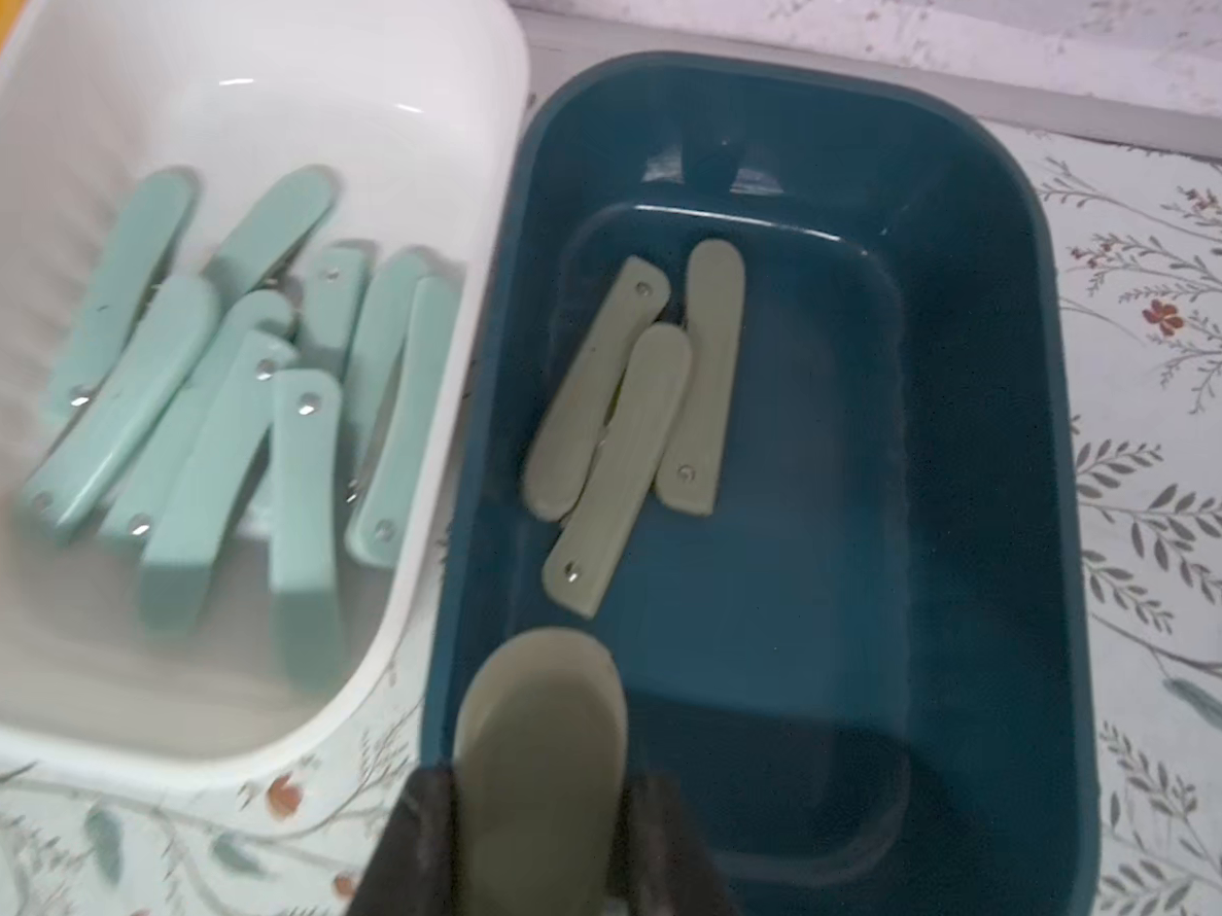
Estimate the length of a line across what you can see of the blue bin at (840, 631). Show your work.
Actual size: about 16.5 cm
Edge pixels: (457, 501), (1080, 590)
Size in pixels = sqrt((1080 - 457)^2 + (590 - 501)^2) = 629 px
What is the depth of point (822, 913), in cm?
20.3
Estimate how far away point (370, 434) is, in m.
0.238
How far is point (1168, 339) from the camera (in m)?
0.280
